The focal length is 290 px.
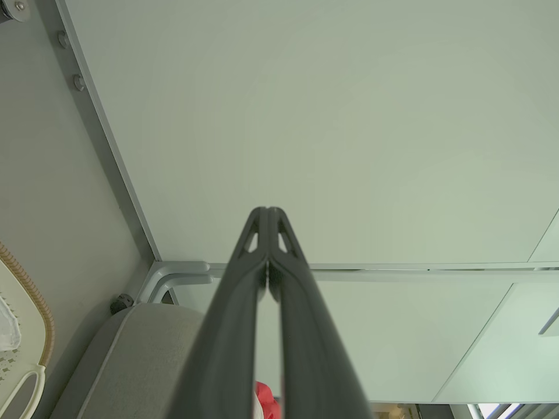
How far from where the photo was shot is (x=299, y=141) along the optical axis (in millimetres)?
737

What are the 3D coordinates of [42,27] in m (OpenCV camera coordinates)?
(-0.551, -0.429, 0.610)

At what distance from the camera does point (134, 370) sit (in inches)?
23.18

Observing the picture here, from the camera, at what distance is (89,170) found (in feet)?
2.485

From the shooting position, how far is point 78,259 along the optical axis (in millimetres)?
694

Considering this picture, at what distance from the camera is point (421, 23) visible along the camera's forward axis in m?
0.586

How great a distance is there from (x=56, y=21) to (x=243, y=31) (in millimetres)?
454

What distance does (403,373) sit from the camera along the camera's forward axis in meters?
1.309

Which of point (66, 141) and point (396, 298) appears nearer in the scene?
point (66, 141)

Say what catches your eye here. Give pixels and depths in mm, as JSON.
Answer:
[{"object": "basket", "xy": [11, 265], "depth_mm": 367}]

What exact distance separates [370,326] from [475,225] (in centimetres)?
55.0

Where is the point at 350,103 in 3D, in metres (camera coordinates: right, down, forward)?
(0.166, -0.246, 0.682)

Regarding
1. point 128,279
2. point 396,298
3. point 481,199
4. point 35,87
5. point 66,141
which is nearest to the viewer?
point 35,87

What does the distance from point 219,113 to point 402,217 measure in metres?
0.586

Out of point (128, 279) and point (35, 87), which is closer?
point (35, 87)

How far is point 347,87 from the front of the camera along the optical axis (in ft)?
2.173

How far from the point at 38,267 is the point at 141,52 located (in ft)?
1.757

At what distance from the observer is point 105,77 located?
2.140ft
